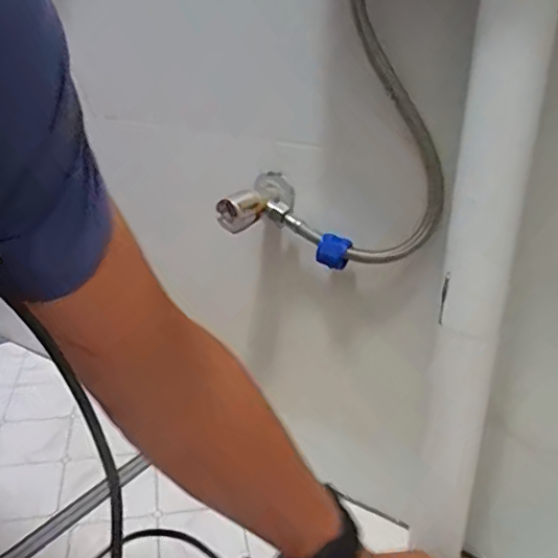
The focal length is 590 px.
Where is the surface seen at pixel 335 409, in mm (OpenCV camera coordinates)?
(59, 135, 609)

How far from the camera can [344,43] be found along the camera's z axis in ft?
1.538

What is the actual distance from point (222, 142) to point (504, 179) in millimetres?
408

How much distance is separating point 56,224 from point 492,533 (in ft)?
1.759

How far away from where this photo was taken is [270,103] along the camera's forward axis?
2.153 ft

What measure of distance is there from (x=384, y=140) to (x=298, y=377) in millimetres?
271

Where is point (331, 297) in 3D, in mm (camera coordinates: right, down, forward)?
(53, 18, 585)

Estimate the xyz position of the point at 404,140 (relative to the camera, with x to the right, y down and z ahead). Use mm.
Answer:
(105, -115, 487)

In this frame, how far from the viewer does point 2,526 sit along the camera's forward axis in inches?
23.85

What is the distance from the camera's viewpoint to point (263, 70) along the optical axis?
64.1 centimetres

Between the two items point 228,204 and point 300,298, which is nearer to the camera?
point 228,204

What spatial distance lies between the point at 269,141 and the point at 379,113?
0.716 ft

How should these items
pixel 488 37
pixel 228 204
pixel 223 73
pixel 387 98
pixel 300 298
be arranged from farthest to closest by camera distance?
pixel 223 73 → pixel 300 298 → pixel 228 204 → pixel 387 98 → pixel 488 37

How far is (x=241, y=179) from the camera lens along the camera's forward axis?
2.390 feet

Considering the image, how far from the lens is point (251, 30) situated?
625 mm

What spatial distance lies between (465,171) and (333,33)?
0.531 ft

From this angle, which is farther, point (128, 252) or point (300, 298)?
point (300, 298)

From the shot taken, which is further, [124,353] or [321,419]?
[321,419]

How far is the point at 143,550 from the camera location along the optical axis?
56.8 cm

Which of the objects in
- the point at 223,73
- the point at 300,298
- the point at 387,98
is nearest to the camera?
the point at 387,98

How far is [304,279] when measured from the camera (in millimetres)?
602

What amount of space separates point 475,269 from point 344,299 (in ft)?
0.565

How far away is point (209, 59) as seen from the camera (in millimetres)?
679
